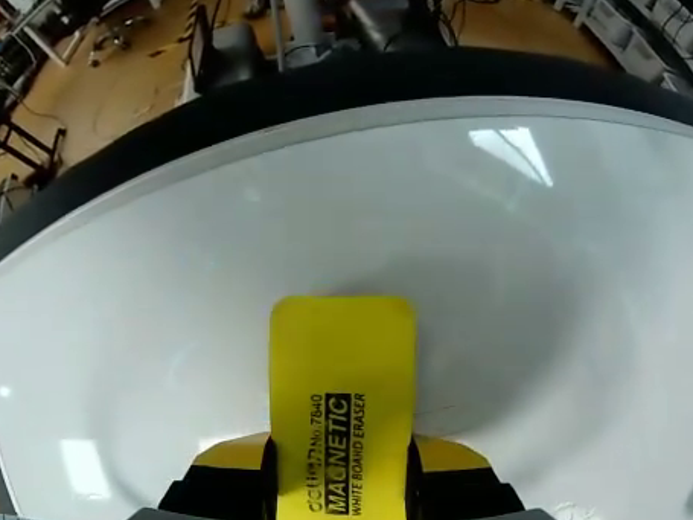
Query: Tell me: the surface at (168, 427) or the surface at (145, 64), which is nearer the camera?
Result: surface at (168, 427)
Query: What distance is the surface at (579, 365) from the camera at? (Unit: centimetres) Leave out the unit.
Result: 11.9
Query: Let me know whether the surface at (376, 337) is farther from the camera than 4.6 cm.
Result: Yes.
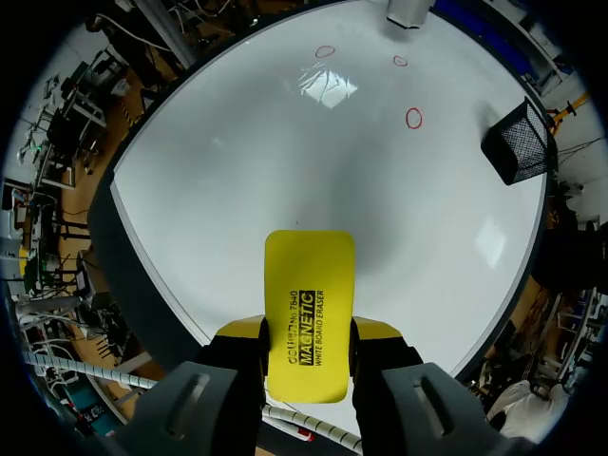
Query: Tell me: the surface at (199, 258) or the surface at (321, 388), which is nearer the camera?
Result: surface at (321, 388)
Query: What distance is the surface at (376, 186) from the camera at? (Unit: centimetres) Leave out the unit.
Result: 18.2
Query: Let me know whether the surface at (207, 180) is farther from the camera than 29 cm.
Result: No.
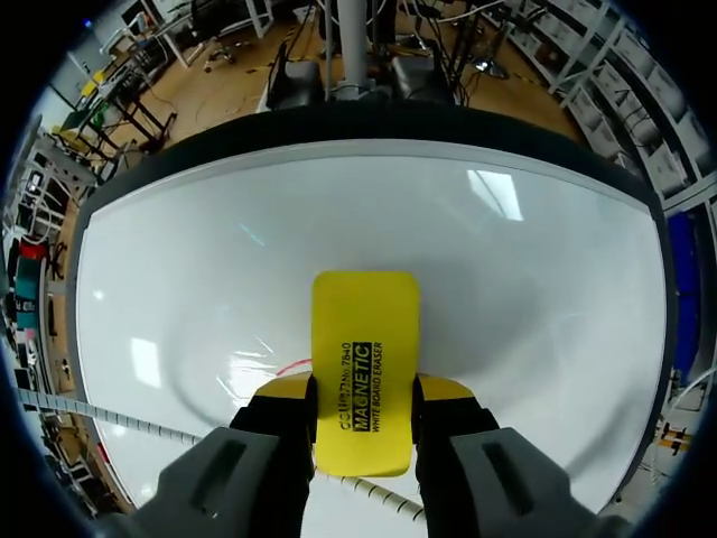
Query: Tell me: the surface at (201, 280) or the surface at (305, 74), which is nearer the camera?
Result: surface at (201, 280)
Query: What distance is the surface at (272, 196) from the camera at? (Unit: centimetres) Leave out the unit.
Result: 14.3
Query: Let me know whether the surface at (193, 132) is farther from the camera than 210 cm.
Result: No.
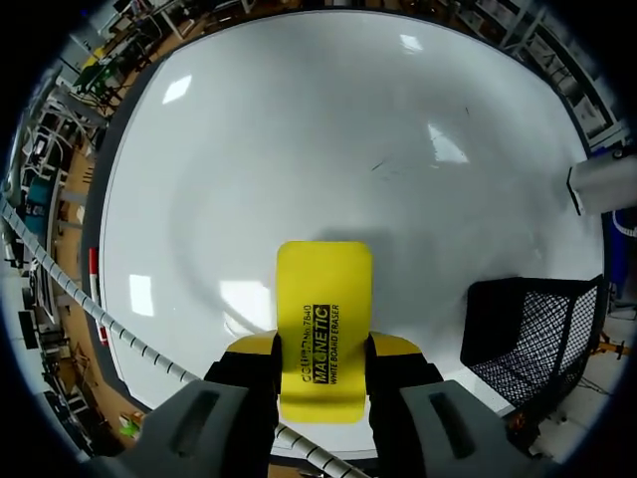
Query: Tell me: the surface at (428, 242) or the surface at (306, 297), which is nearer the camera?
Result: surface at (306, 297)
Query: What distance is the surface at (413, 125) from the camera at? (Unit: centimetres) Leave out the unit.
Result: 14.8
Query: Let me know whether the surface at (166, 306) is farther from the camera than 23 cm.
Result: No.
